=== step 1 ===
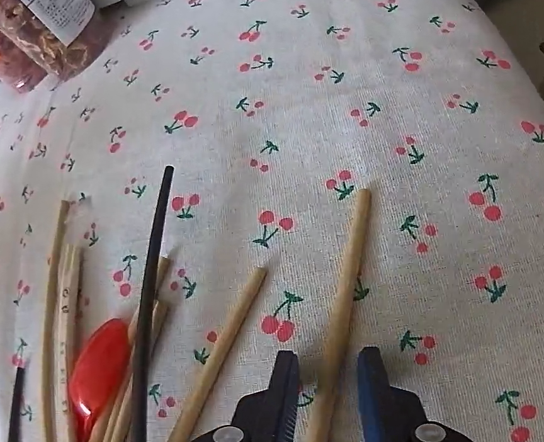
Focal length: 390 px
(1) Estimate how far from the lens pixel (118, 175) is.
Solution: approximately 18.4 cm
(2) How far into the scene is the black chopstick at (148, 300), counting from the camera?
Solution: approximately 13.8 cm
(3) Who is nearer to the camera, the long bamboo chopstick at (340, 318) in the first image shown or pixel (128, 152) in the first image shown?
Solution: the long bamboo chopstick at (340, 318) in the first image shown
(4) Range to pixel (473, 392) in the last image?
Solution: approximately 10.2 cm
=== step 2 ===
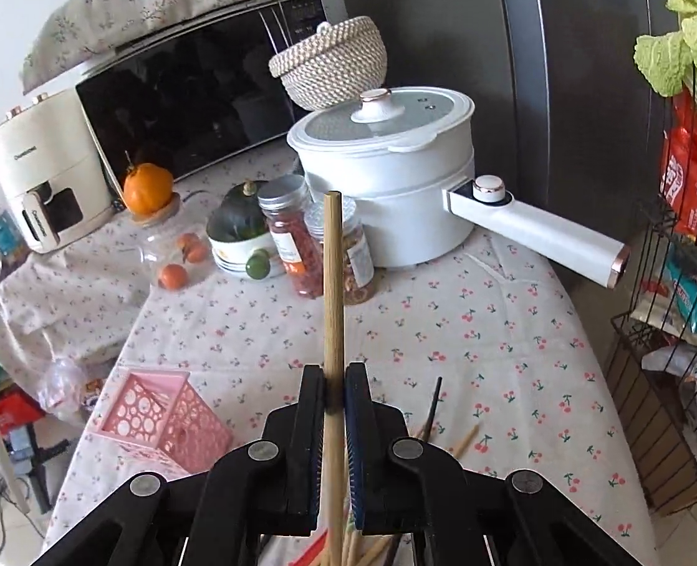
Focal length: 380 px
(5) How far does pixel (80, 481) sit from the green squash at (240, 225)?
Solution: approximately 39.9 cm
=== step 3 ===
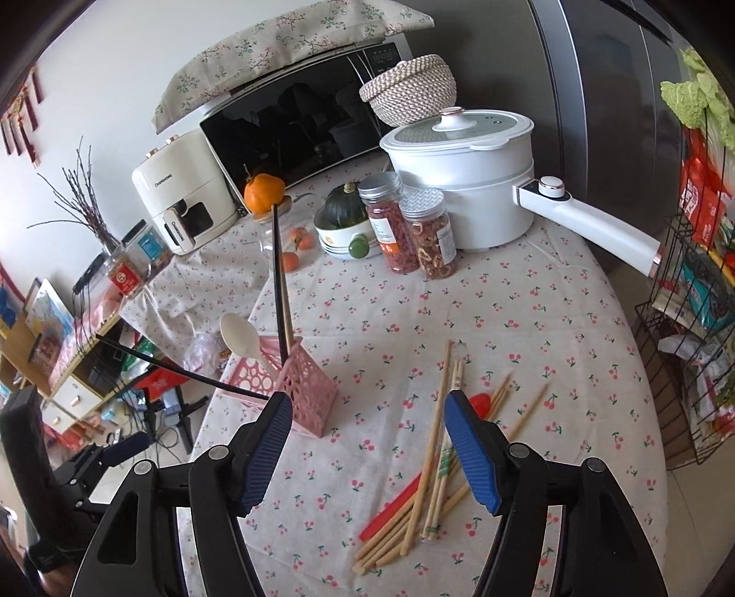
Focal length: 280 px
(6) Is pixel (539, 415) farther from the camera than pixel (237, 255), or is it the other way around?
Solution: pixel (237, 255)
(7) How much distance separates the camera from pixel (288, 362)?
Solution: approximately 25.3 cm
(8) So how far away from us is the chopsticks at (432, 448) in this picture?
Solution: approximately 24.3 cm
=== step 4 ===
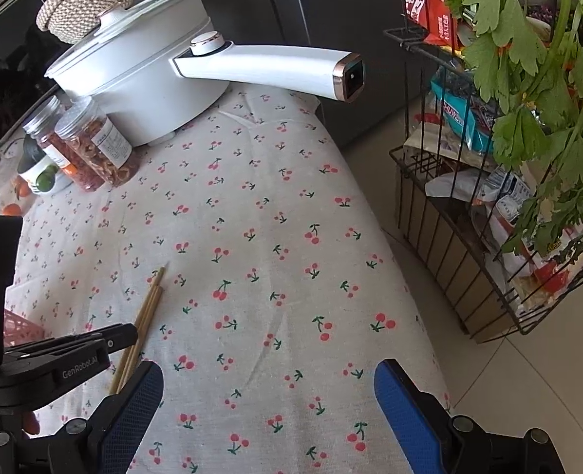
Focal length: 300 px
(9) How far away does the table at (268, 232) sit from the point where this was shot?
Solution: approximately 25.2 cm
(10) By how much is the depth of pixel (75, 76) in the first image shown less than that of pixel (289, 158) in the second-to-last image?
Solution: 27.8 cm
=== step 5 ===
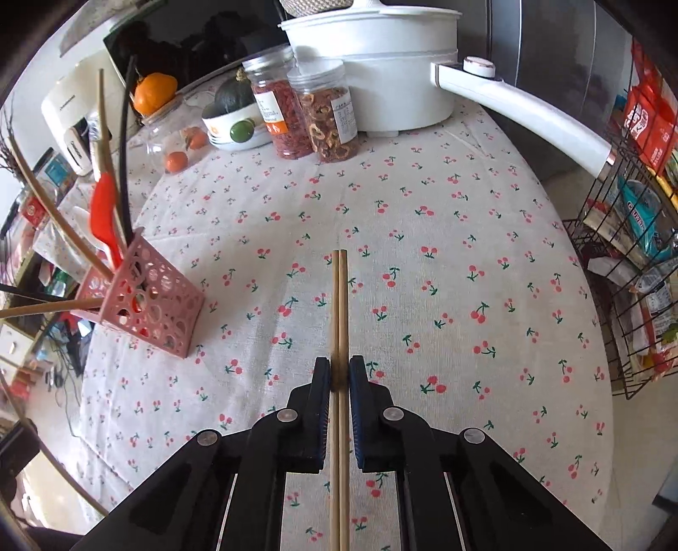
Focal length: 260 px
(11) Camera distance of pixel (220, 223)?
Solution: approximately 26.8 cm
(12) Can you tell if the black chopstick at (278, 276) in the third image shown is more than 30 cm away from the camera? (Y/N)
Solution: N
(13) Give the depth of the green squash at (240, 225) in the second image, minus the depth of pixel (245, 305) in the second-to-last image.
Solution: 28.8 cm
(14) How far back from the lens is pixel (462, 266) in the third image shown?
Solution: approximately 39.5 cm
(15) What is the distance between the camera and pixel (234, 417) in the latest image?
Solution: approximately 17.2 cm
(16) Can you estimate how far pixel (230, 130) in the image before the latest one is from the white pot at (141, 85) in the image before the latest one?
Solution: approximately 12.3 cm
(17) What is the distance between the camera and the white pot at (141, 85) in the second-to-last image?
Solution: approximately 28.5 cm
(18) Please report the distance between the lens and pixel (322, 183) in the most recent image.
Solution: approximately 26.3 cm
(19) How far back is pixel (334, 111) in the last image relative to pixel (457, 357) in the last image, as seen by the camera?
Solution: approximately 5.0 cm
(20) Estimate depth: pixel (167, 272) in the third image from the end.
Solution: approximately 61.2 cm
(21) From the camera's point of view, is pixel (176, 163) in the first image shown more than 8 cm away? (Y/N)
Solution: Y
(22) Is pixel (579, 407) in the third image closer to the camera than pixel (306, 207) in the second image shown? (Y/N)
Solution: Y
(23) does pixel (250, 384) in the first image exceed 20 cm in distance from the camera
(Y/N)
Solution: N
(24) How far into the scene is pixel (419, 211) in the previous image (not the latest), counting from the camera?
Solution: approximately 41.5 cm
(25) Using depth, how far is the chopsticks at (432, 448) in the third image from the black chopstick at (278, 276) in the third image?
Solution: approximately 20.7 cm
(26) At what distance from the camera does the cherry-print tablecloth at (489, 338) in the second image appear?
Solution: approximately 37.8 cm
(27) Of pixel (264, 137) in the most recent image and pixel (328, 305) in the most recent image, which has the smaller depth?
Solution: pixel (328, 305) in the most recent image
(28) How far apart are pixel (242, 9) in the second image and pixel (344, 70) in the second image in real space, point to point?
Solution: approximately 24.5 cm
